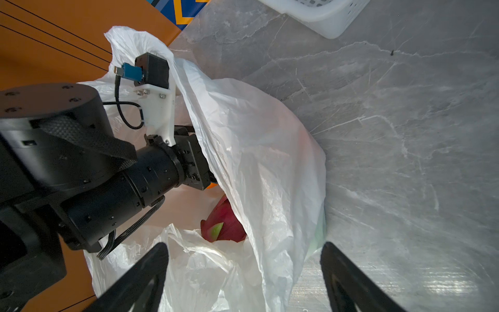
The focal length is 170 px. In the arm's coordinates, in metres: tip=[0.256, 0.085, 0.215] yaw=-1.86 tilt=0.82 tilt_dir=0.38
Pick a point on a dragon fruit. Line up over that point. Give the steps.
Dragon fruit: pixel (224, 224)
Where the gripper would land: (289, 221)
Offset right in the picture ≈ -0.109 m
Offset up in the picture ≈ -0.023 m
Picture right, in the arm's axes = (cos(yaw), sin(yaw)) = (cos(-1.86), sin(-1.86)) = (-0.285, -0.958)
Picture up, in the arm's axes = (-sin(yaw), cos(yaw)) = (0.958, -0.285)
Move = offset right × picture right + offset up × picture up = -0.109 × (-0.285, -0.958) + (-0.023) × (0.958, -0.285) = (0.009, 0.111) m
Target = tip + move = (0.256, 0.085) + (0.009, 0.111) = (0.265, 0.196) m
Distance to move = √(0.009² + 0.111²) = 0.111 m
Lined up to begin with (within 0.02 m)? 0.111 ≥ 0.02, so no
